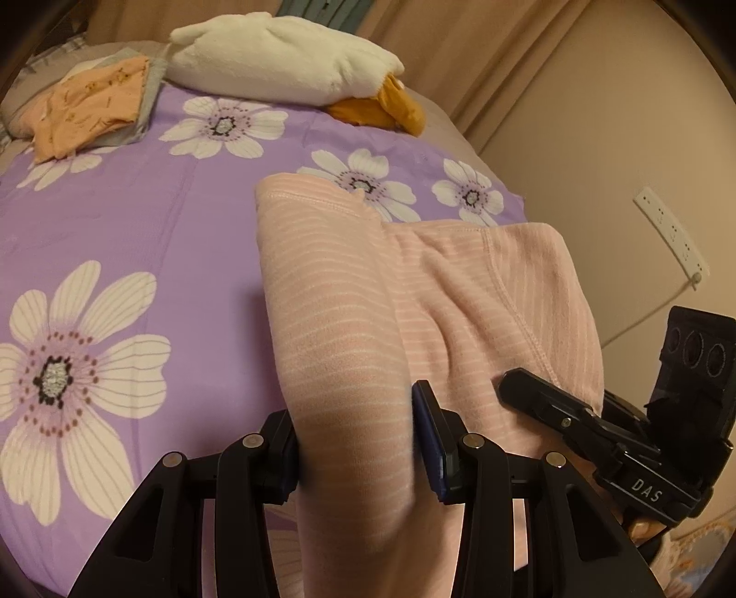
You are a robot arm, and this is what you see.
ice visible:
N
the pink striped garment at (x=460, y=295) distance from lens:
6.1 inches
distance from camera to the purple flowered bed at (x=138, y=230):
9.5 inches
